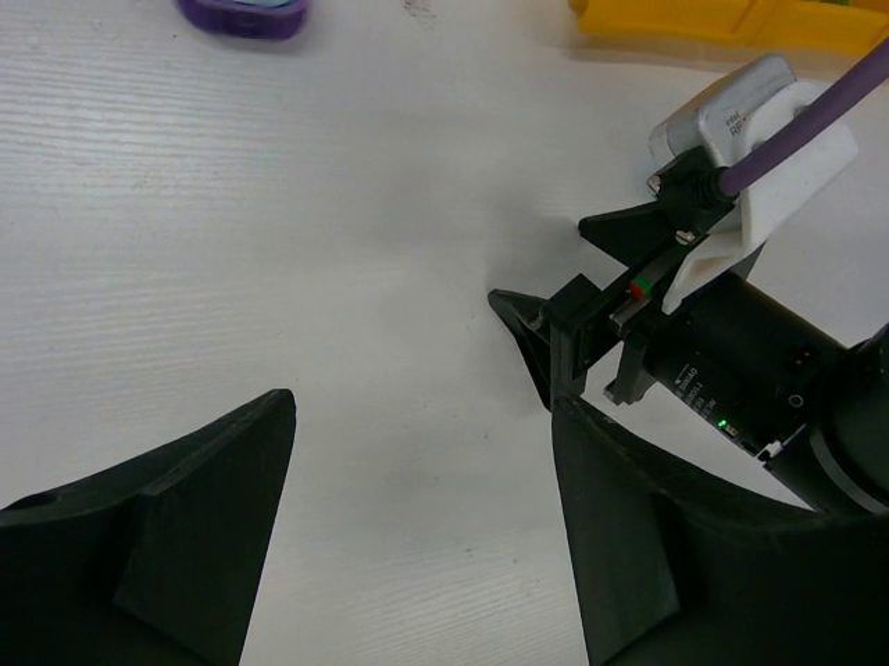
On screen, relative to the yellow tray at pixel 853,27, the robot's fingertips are lower.
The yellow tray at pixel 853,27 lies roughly 39.9 centimetres from the fingertips.
